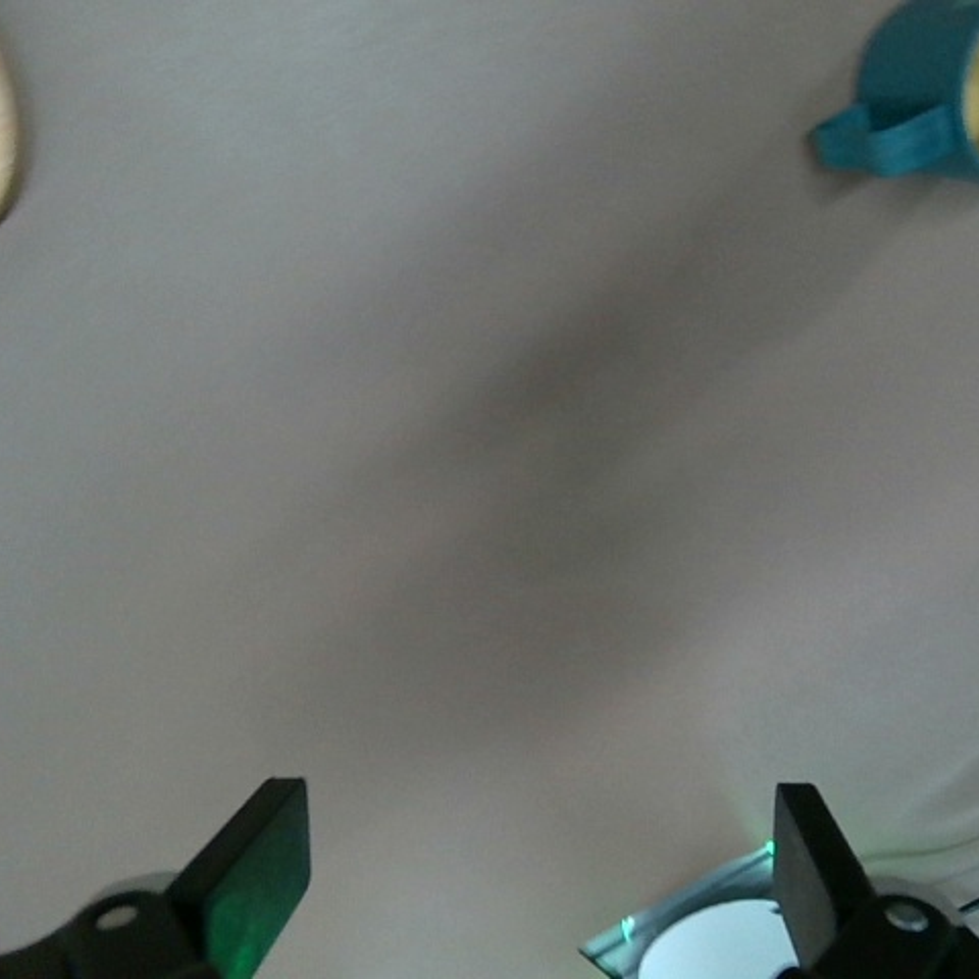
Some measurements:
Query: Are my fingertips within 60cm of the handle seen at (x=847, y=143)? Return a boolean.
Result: True
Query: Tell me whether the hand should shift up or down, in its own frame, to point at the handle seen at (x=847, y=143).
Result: Up
